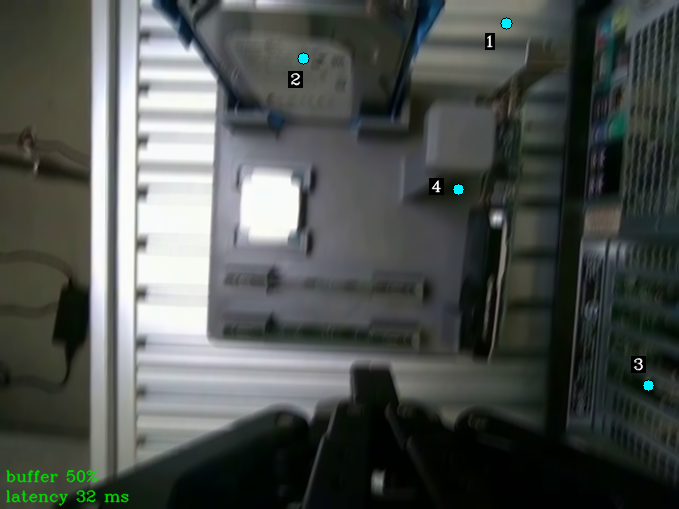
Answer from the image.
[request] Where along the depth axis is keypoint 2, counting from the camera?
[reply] About 8.3 inches from the camera.
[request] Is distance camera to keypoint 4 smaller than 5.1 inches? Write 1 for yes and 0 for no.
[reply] 0
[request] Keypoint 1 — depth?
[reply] 12.4 inches.
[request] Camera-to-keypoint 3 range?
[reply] Keypoint 3 sits about 10.2 inches away.
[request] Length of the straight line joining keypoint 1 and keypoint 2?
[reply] It comes to 7.7 inches.
